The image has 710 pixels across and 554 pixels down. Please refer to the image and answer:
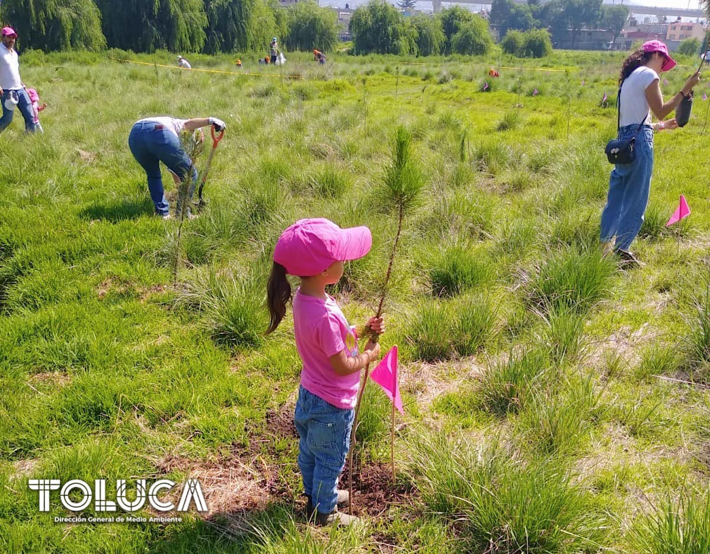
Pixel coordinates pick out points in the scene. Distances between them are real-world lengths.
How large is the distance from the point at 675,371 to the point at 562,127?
7855mm

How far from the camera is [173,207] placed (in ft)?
17.6

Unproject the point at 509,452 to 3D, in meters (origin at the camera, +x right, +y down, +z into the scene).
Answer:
(0.69, 0.78, 2.20)

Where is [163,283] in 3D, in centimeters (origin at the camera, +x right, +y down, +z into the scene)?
(-154, 5, 396)

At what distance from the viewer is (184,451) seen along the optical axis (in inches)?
95.9

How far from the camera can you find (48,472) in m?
2.23

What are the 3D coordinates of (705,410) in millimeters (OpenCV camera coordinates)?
(1754, 669, 2461)

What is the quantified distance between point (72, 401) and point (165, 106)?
29.2 feet

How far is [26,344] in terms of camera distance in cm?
312

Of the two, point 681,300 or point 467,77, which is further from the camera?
point 467,77

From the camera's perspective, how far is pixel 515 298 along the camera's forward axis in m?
3.59

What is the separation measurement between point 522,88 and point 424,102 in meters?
3.73

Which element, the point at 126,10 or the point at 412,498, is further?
the point at 126,10

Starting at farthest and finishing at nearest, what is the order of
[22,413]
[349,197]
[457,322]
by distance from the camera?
[349,197] → [457,322] → [22,413]

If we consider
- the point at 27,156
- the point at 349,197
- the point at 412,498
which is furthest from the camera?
the point at 27,156

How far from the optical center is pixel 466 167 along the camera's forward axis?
622 centimetres

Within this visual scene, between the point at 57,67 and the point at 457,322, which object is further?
the point at 57,67

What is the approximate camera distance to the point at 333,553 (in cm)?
184

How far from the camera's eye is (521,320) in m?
3.31

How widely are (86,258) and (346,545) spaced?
3.43 m

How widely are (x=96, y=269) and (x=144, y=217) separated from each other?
40.5 inches

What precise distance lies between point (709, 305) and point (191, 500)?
308 centimetres

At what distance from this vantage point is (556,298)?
3.40 meters
